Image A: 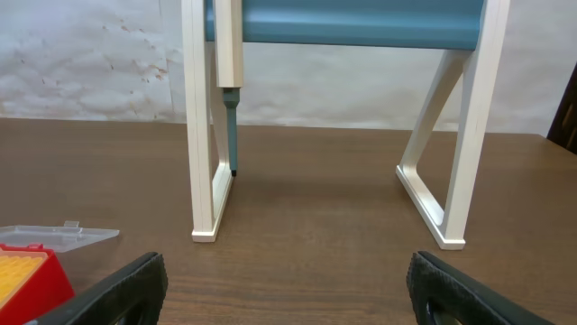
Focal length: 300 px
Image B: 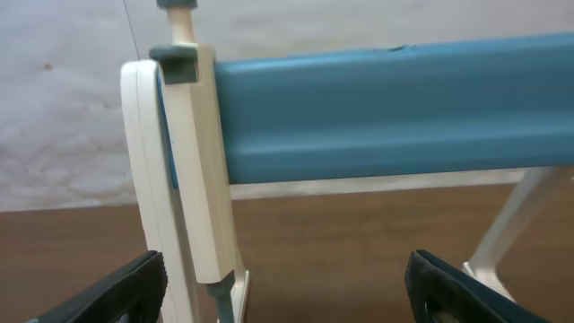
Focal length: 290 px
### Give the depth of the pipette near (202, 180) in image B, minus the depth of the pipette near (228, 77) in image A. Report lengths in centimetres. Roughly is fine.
-12 cm.

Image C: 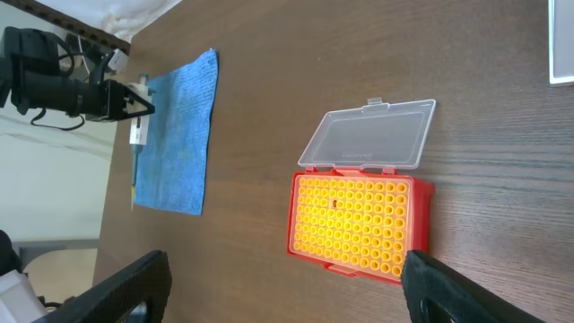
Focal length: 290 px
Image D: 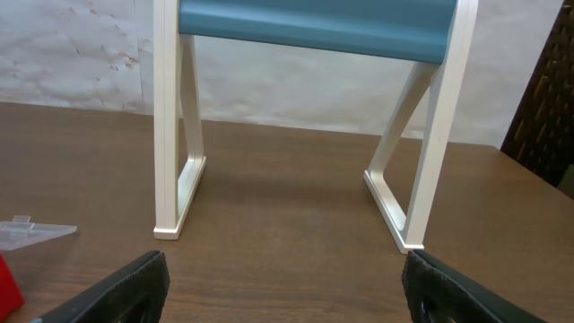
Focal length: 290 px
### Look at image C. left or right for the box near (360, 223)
Right.

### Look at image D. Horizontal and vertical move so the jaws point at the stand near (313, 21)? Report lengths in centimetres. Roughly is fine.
Right by 2 cm; up by 6 cm.

